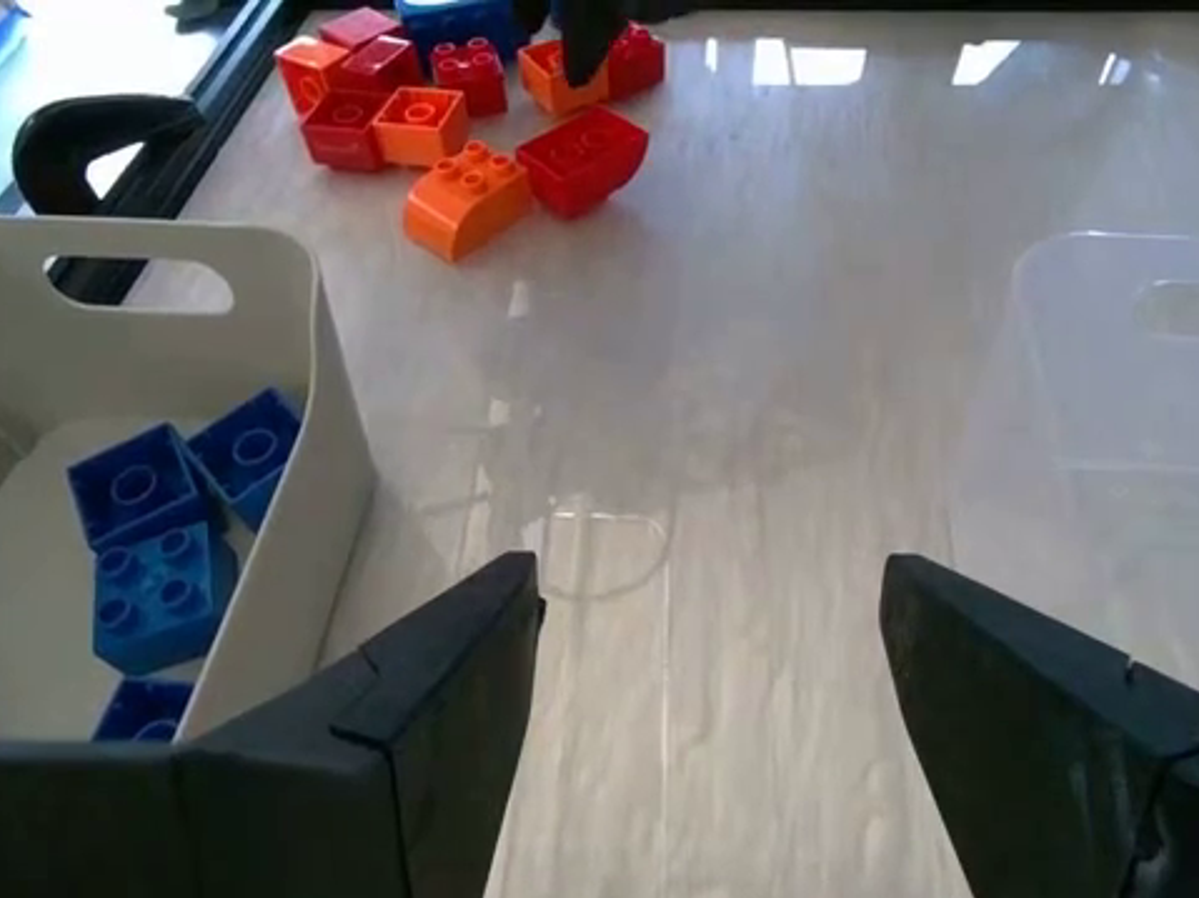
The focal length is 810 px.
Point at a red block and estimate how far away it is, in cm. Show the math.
Pixel: (584, 158)
Edges: (533, 189), (643, 130)
Size in the image = √((643 − 533)² + (189 − 130)²) = 125 px
Real size ≈ 5.3 cm
Distance from the camera = focal length × real size / size in the image = 810 × 5.3 / 125 = 34.3 cm
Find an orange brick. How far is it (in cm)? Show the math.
Pixel: (466, 203)
Edges: (413, 237), (517, 163)
Size in the image = √((517 − 413)² + (237 − 163)²) = 128 px
Real size ≈ 5.2 cm
Distance from the camera = focal length × real size / size in the image = 810 × 5.2 / 128 = 32.9 cm
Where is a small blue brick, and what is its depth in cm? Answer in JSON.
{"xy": [166, 576], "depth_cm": 22.2}
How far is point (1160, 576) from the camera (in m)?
0.236
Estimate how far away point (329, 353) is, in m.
0.215
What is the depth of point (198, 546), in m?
0.228
